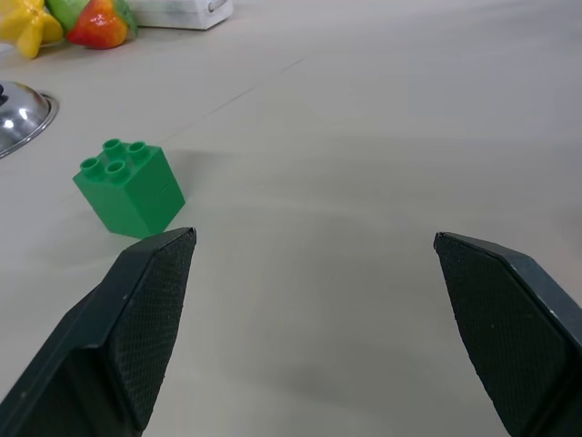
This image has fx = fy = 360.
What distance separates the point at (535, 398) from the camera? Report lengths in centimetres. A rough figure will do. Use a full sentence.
From where the picture was taken, the point at (535, 398) is about 6 cm away.

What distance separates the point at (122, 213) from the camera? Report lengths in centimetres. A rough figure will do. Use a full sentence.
From where the picture was taken, the point at (122, 213) is about 19 cm away.

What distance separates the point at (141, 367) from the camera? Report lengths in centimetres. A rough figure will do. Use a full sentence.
From where the picture was taken, the point at (141, 367) is about 7 cm away.

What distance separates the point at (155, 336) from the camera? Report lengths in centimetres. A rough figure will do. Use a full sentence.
From where the picture was taken, the point at (155, 336) is about 7 cm away.

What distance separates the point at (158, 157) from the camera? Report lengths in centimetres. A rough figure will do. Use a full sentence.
From where the picture was taken, the point at (158, 157) is about 19 cm away.

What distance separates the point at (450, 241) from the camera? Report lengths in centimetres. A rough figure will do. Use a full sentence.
From where the picture was taken, the point at (450, 241) is about 9 cm away.

